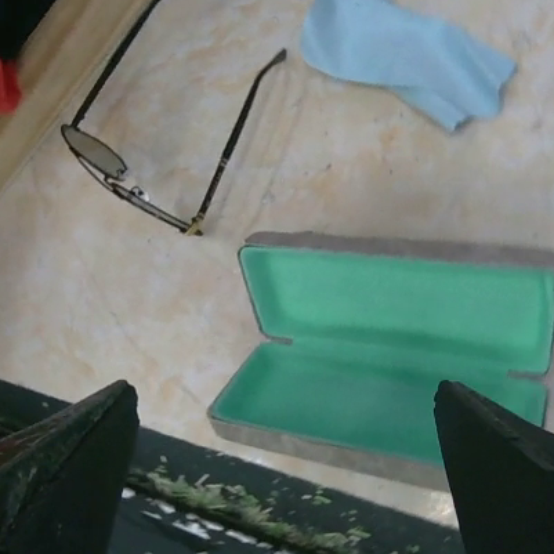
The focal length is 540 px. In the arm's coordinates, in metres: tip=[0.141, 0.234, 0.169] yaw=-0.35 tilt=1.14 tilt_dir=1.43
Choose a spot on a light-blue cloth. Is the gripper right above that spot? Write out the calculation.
Light-blue cloth: at (361, 37)
Spot straight below the gripper: (403, 413)
Gap right in the picture ≈ -0.018 m
Gap up in the picture ≈ 0.225 m
Picture right, in the arm's axes = (cos(yaw), sin(yaw)) = (cos(-0.35), sin(-0.35)) = (0.939, -0.343)
Picture up, in the arm's axes = (-sin(yaw), cos(yaw)) = (0.343, 0.939)
Move = gap right × picture right + gap up × picture up = -0.018 × (0.939, -0.343) + 0.225 × (0.343, 0.939) = (0.060, 0.217) m
New position = tip + move = (0.141, 0.234) + (0.060, 0.217) = (0.201, 0.451) m
Length of the move = √(0.060² + 0.217²) = 0.225 m
Lined up (within 0.02 m)? 0.225 ≥ 0.02, so no
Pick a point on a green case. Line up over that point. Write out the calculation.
Green case: at (366, 321)
Spot straight below the gripper: (403, 413)
Gap right in the picture ≈ -0.022 m
Gap up in the picture ≈ 0.052 m
Picture right, in the arm's axes = (cos(yaw), sin(yaw)) = (cos(-0.35), sin(-0.35)) = (0.939, -0.343)
Picture up, in the arm's axes = (-sin(yaw), cos(yaw)) = (0.343, 0.939)
Move = gap right × picture right + gap up × picture up = -0.022 × (0.939, -0.343) + 0.052 × (0.343, 0.939) = (-0.003, 0.056) m
New position = tip + move = (0.141, 0.234) + (-0.003, 0.056) = (0.138, 0.290) m
Length of the move = √((-0.003)² + 0.056²) = 0.056 m
Lined up already (within 0.02 m)? 0.056 ≥ 0.02, so no
